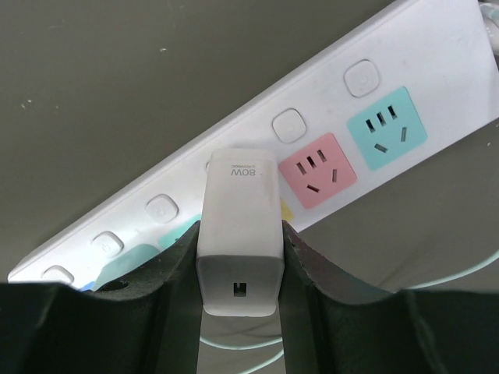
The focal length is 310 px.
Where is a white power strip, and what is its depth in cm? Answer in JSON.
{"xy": [401, 89], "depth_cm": 15.2}
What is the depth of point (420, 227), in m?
0.219
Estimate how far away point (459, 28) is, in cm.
14.2
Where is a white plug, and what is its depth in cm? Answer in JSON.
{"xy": [239, 265], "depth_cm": 11.0}
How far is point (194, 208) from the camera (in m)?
0.174
